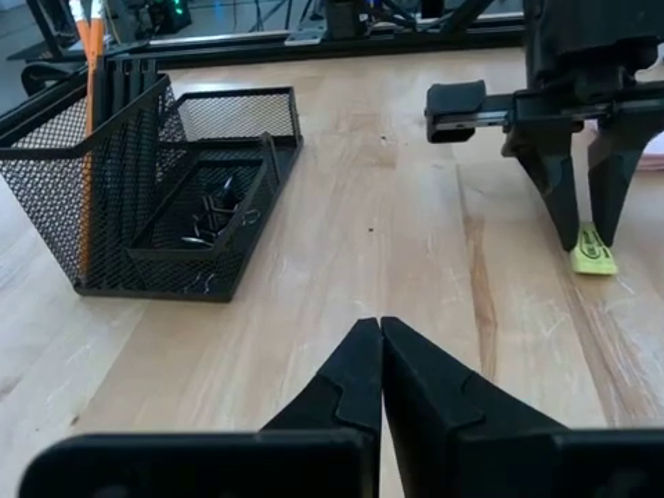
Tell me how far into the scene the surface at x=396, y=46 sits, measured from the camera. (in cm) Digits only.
57.4
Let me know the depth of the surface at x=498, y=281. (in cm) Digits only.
24.4
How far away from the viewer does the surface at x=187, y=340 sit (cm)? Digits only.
23.5
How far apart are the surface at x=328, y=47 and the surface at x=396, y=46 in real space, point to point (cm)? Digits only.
8.8
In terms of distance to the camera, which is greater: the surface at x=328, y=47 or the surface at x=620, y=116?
surface at x=328, y=47
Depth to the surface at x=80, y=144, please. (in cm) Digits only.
21.6
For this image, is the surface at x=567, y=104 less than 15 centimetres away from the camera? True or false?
False.
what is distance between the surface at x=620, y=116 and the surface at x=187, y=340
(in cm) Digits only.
25.6
